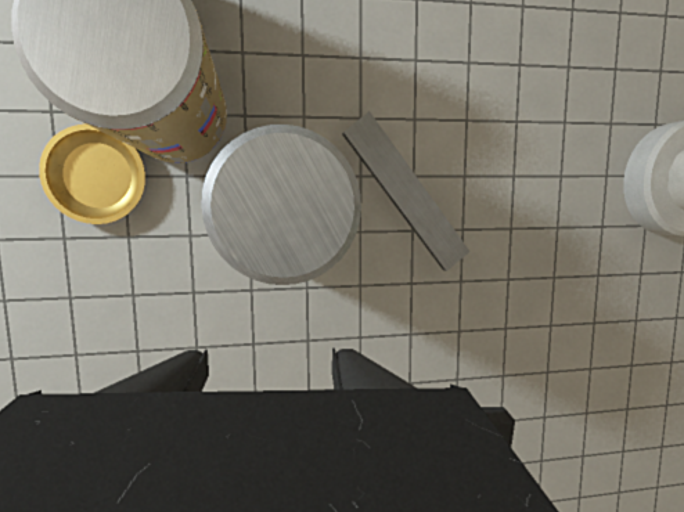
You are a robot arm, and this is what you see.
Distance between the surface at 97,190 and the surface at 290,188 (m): 0.167 meters
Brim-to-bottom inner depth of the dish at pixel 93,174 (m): 0.007 meters
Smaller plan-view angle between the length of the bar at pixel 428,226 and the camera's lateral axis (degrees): 51 degrees
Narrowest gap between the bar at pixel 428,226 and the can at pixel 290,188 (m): 0.037 meters
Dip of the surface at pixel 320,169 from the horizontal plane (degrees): 0 degrees
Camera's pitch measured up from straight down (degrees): 13 degrees
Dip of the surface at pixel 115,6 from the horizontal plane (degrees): 0 degrees
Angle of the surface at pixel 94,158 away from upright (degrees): 90 degrees
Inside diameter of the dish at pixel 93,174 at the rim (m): 0.055 meters
